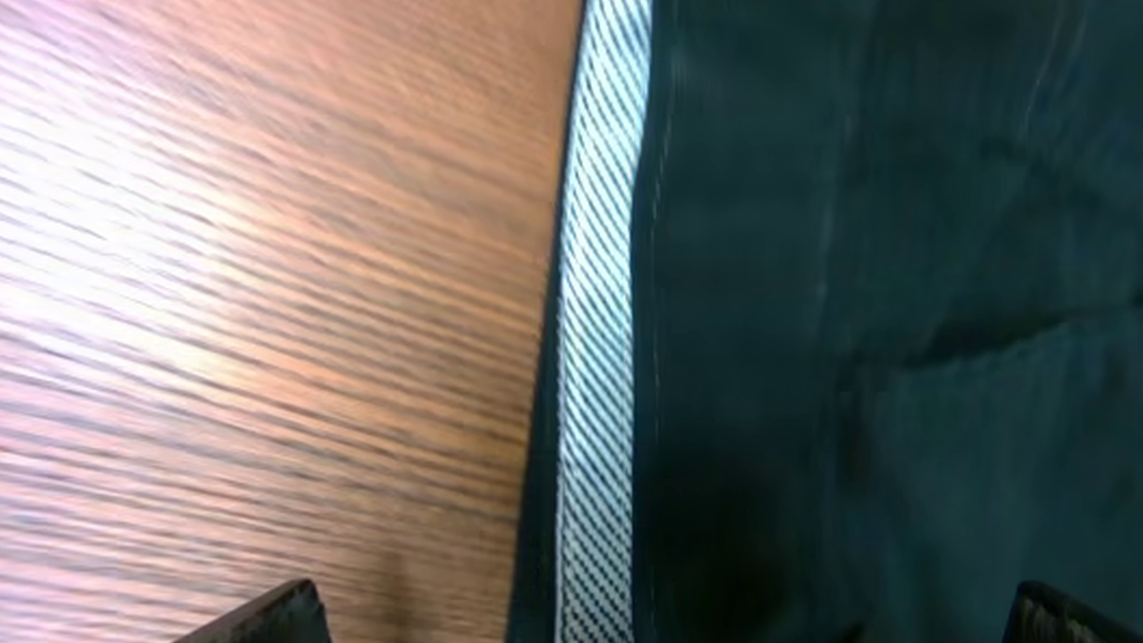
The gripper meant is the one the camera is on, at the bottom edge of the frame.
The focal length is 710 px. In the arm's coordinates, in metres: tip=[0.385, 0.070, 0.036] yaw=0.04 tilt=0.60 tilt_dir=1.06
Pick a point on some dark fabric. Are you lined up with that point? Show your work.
Dark fabric: at (1001, 204)
Spot straight below the gripper: (582, 544)
Gap right in the image ≈ 0.111 m
Gap up in the image ≈ 0.083 m
Image right, in the arm's axes = (cos(yaw), sin(yaw)) = (cos(0.04), sin(0.04)) = (0.999, 0.040)
Image up, in the arm's axes = (-sin(yaw), cos(yaw)) = (-0.040, 0.999)
Move = gap right × image right + gap up × image up = 0.111 × (0.999, 0.040) + 0.083 × (-0.040, 0.999) = (0.108, 0.087) m
Target = tip + move = (0.385, 0.070) + (0.108, 0.087) = (0.493, 0.157) m
Length of the move = √(0.108² + 0.087²) = 0.139 m
Lined up (within 0.02 m)? 0.139 ≥ 0.02, so no
